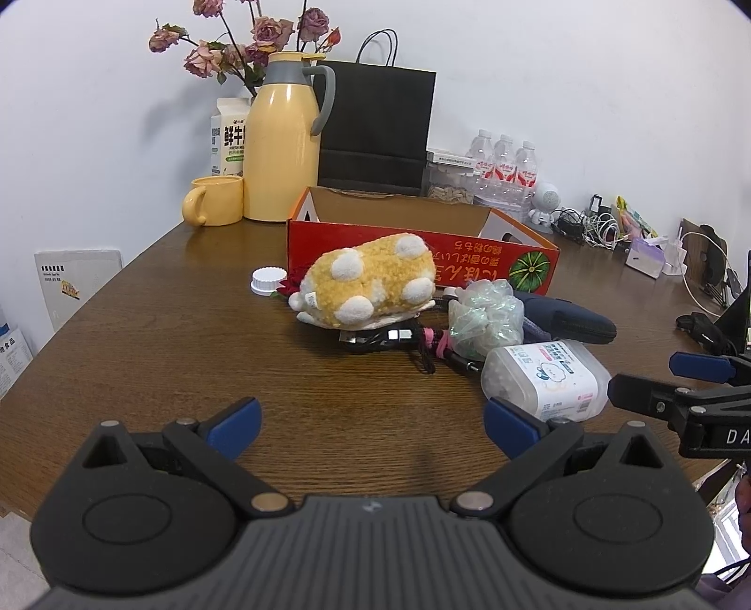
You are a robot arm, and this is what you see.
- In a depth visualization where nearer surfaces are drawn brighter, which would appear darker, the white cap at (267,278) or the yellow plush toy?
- the white cap
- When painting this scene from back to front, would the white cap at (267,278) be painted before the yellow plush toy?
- yes
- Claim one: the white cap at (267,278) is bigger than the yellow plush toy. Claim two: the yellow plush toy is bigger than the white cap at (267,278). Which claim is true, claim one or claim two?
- claim two
